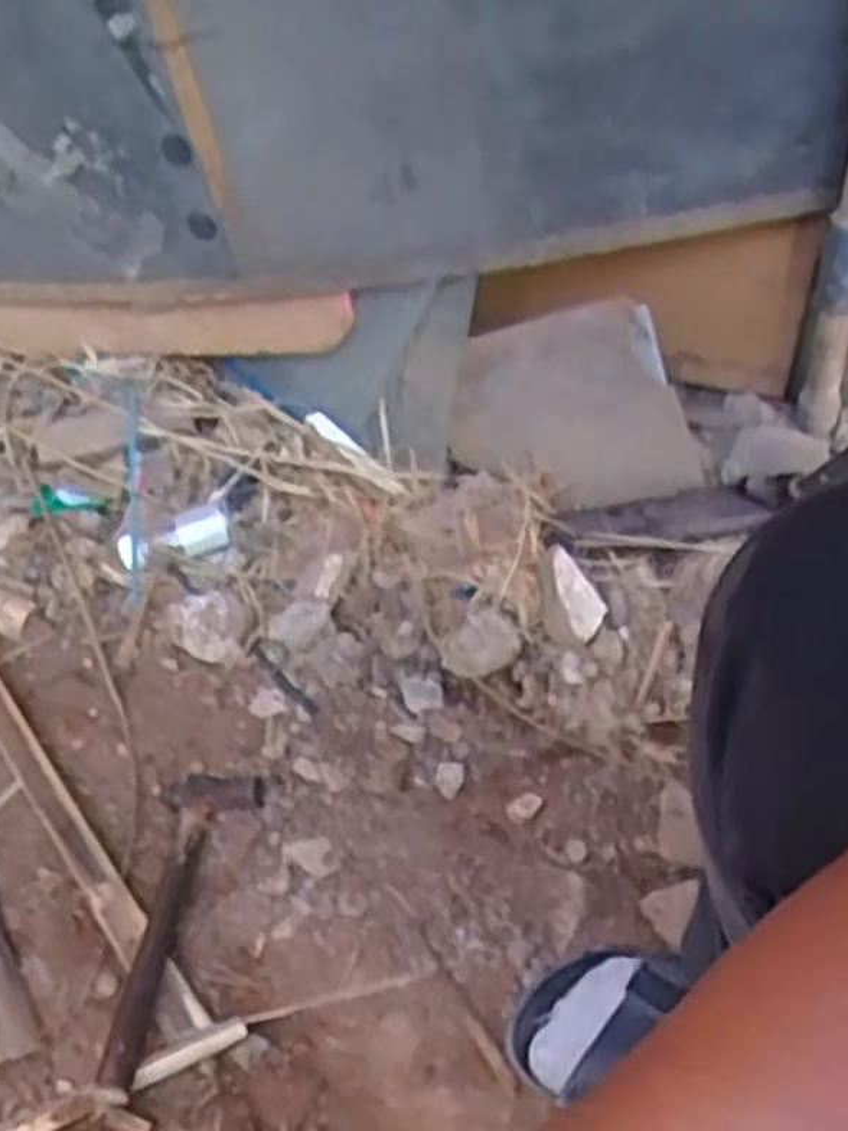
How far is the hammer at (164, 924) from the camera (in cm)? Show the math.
Edges: (239, 777), (98, 1087)
Real span across the view ~ 23.1 cm
Span in the image = sqrt((239 - 98)**2 + (1087 - 777)**2) = 341 px
Focal length ~ 1120 px
Depth = focal length * real span / span in the image = 1120 * 23.1 / 341 = 75.9 cm
